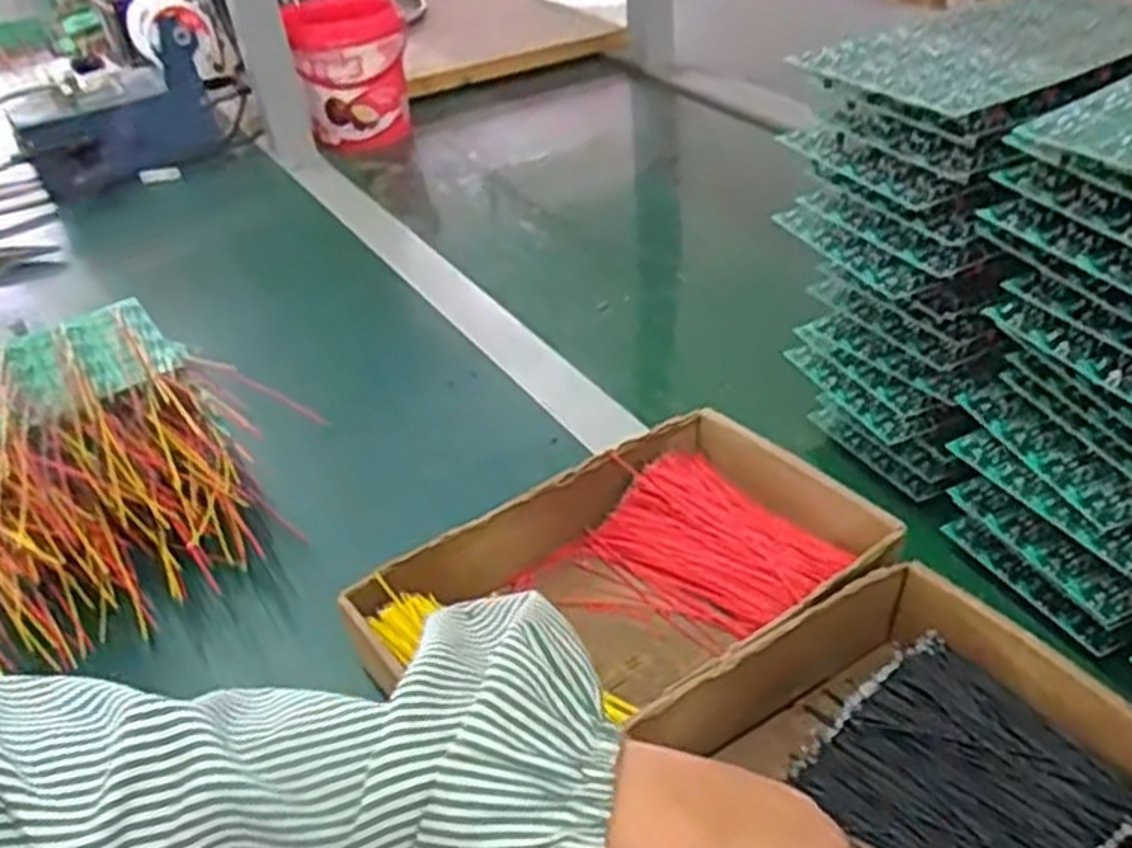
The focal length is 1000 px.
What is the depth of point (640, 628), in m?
0.459
